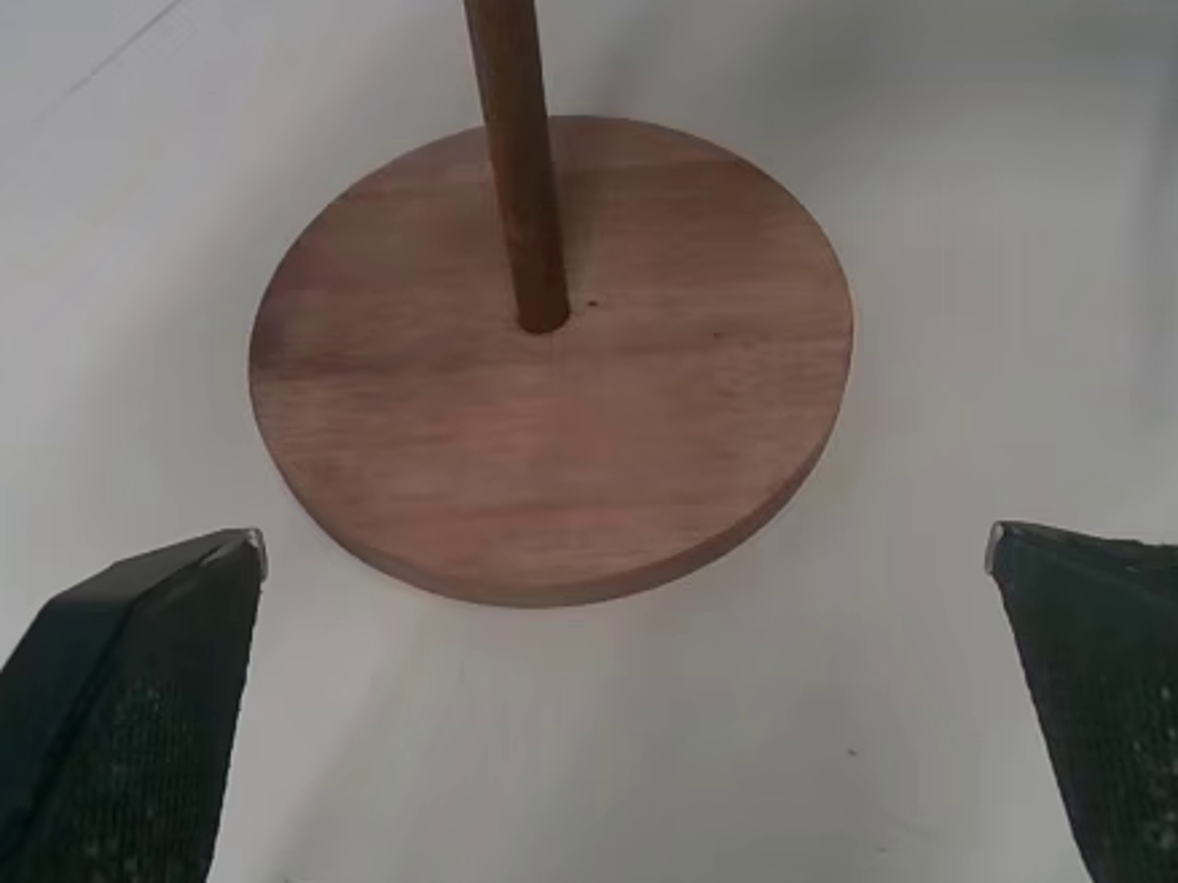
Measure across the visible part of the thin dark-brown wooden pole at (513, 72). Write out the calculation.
Actual size: about 1.1 cm
Edges: (477, 76), (541, 69)
Apparent size = sqrt((541 - 477)^2 + (76 - 69)^2) = 64 px
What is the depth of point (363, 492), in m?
0.221
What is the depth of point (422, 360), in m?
0.238
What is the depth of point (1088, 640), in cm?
8.6
